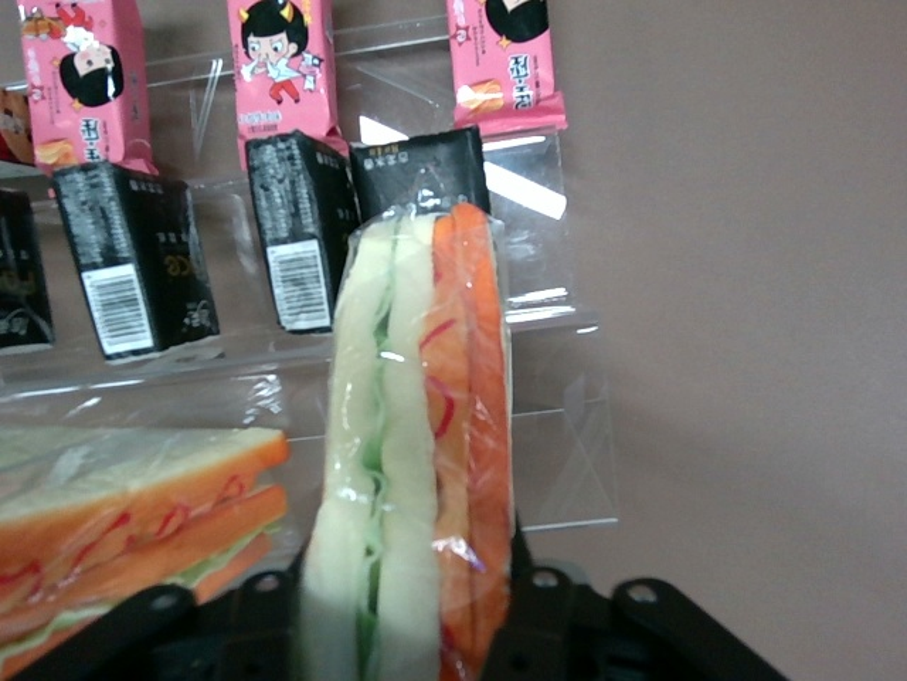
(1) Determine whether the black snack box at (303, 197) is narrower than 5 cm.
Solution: yep
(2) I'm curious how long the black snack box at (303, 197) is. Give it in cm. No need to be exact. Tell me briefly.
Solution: I'd guess 7 cm.
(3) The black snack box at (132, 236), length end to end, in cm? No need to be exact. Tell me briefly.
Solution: Looks like 7 cm.
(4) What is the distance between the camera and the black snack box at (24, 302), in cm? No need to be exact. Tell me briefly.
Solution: 25 cm from the camera.
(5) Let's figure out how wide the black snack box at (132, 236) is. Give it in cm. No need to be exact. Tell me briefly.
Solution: Approximately 5 cm.
